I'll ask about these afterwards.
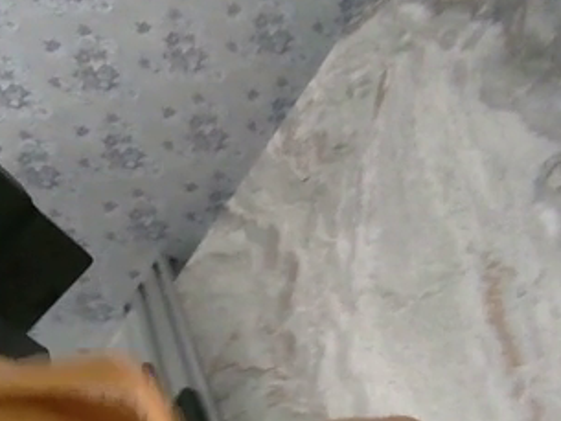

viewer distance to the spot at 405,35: 22.4 in
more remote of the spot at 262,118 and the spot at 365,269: the spot at 262,118
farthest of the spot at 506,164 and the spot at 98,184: the spot at 98,184
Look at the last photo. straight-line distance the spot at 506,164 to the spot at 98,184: 16.7 in
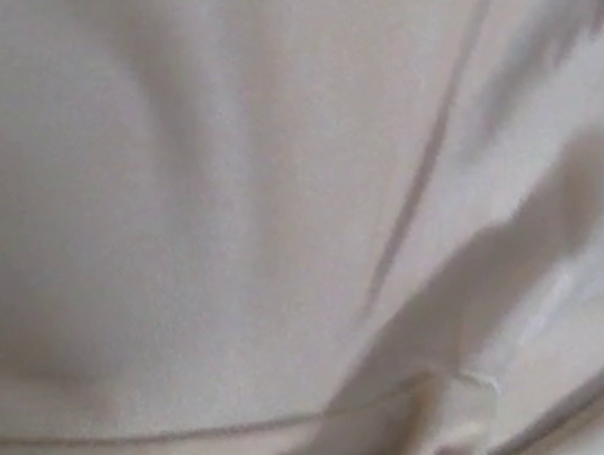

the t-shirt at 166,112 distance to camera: 5.0 in
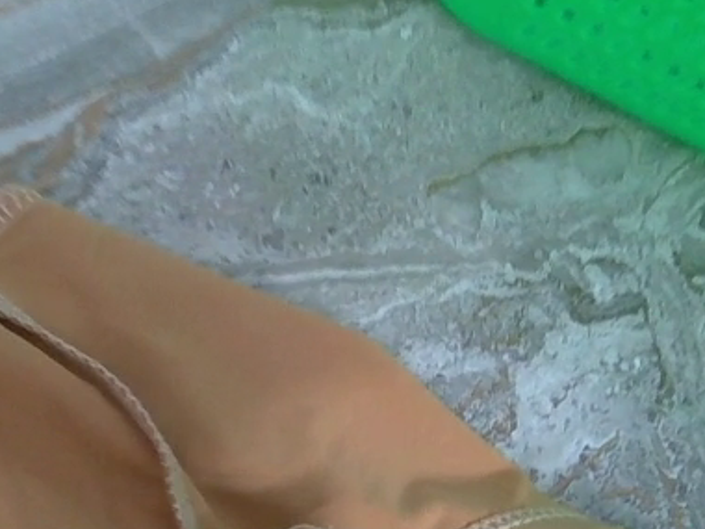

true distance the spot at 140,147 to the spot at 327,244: 2.0 in
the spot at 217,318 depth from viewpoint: 6.1 in
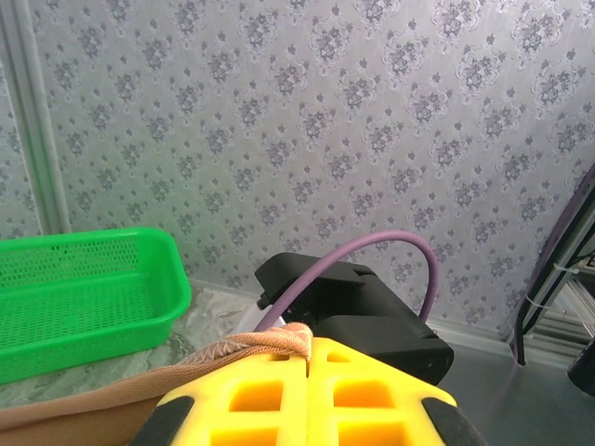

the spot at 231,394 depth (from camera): 2.7 in
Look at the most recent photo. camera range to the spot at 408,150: 24.7 in
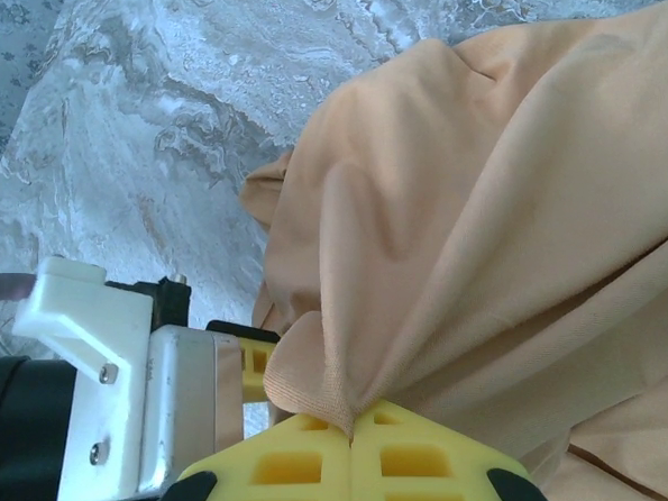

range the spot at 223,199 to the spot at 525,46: 9.4 in
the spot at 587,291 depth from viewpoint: 6.1 in
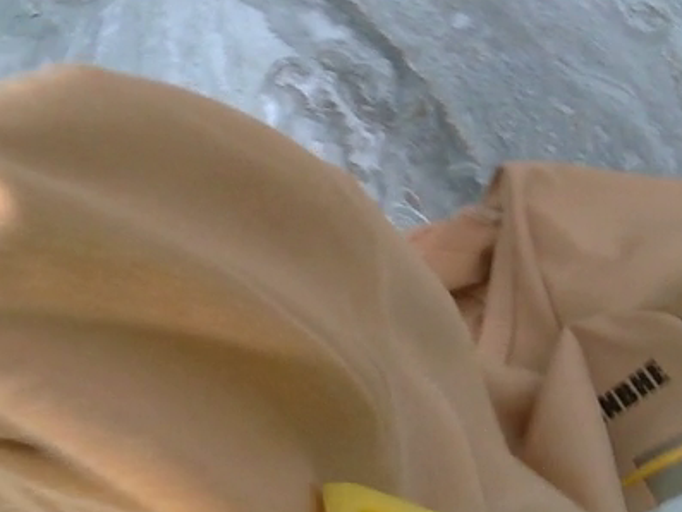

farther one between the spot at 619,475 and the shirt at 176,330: the spot at 619,475
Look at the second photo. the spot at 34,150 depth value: 4.6 in
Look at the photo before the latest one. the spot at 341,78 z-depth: 12.6 in
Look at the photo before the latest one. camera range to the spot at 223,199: 14.1 in
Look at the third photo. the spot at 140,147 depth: 6.8 in
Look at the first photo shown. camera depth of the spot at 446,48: 20.5 in
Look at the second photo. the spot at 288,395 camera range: 5.7 in
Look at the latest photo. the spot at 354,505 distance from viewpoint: 3.2 in
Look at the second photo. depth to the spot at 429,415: 6.4 in
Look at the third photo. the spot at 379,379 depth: 6.4 in
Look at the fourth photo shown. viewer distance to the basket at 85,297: 26.3 in
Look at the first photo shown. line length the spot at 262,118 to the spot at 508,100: 13.1 in
